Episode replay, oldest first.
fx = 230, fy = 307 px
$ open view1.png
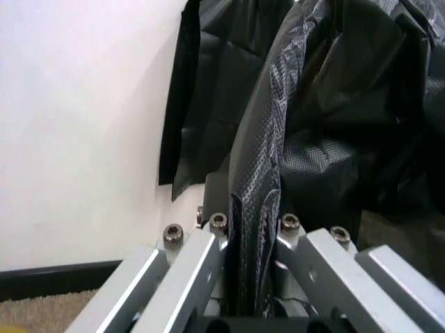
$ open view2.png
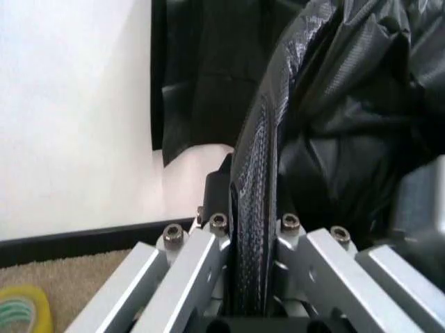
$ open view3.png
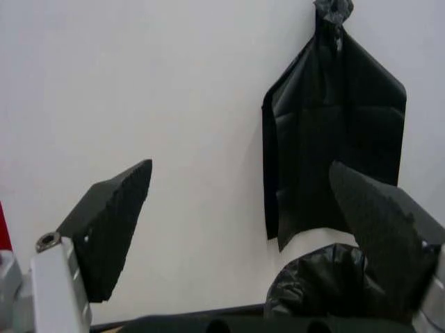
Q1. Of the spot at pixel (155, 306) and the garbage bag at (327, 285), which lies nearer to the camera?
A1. The garbage bag at (327, 285).

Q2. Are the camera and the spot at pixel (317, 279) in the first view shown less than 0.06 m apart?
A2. No.

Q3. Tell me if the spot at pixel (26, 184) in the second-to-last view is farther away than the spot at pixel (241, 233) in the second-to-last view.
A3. Yes.

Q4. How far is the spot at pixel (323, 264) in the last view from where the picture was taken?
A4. 0.372 m.

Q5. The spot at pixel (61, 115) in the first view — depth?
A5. 0.360 m.

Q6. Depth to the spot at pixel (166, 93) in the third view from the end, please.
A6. 0.426 m.

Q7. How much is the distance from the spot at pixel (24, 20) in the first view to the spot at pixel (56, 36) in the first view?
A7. 0.035 m.

